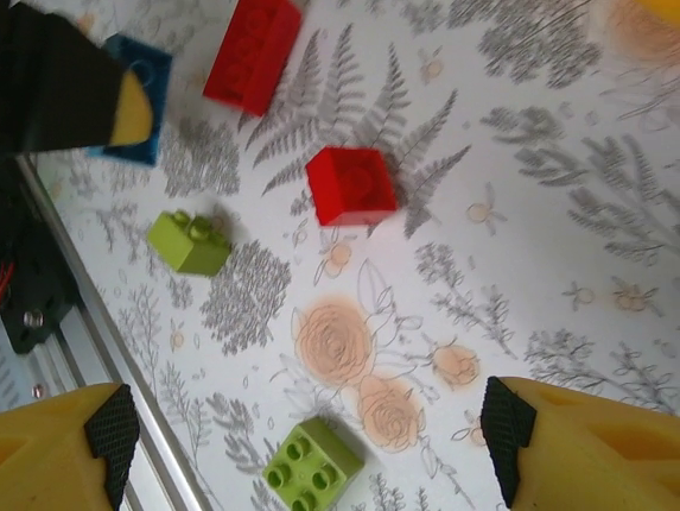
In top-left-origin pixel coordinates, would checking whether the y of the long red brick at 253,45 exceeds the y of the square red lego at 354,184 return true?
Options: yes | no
no
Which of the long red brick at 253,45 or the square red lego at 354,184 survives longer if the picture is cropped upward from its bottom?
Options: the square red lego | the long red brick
the long red brick
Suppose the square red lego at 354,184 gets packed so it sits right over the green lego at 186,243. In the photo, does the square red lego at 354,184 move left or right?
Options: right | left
left
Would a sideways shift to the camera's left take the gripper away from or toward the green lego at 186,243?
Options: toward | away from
toward
